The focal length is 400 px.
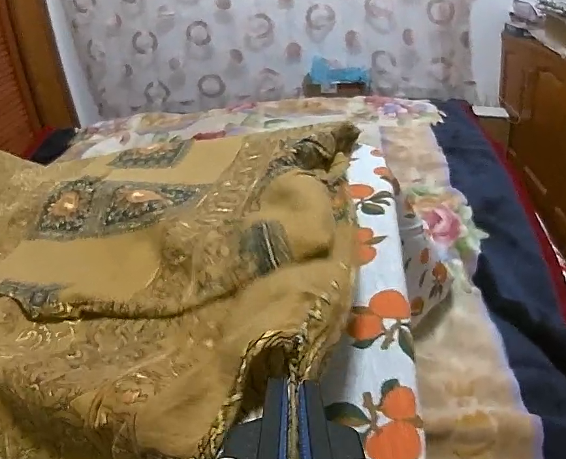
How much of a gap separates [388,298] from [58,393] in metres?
0.190

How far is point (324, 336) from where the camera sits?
0.162 metres

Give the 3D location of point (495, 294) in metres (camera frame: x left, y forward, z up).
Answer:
(-0.335, 0.567, -0.094)

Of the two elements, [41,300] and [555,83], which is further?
[555,83]

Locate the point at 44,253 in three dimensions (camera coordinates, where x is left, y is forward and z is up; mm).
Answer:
(211, 312, -15)

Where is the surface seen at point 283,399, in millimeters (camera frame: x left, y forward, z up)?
(0, 102, -46)

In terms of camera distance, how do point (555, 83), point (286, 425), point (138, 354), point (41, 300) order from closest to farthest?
point (286, 425)
point (138, 354)
point (41, 300)
point (555, 83)

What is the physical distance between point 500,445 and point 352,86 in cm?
175.9

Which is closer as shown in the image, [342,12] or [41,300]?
[41,300]

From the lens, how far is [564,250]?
1333mm

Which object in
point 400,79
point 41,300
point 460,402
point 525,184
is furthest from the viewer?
point 400,79

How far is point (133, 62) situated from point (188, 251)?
87.35 inches

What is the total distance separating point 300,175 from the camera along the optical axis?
1.000 feet

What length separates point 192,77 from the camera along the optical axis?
2.116 meters

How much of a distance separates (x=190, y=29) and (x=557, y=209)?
78.07 inches

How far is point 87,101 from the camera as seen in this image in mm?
2233

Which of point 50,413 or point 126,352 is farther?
point 126,352

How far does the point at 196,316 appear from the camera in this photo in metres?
0.230

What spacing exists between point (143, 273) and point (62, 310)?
0.065 m

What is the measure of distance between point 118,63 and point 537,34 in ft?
7.156

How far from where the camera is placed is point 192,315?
232mm

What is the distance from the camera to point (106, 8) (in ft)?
6.199

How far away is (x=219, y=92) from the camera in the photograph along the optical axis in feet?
7.066
